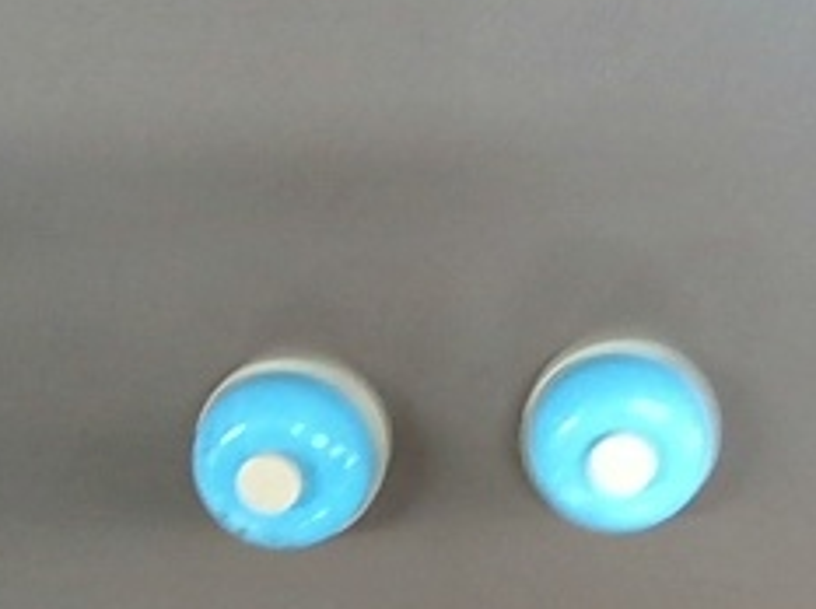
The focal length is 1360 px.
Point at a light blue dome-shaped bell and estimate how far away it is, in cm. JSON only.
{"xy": [625, 425], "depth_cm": 41.5}
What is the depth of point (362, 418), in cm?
43.3
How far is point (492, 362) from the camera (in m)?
0.452
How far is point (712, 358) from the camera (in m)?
0.447
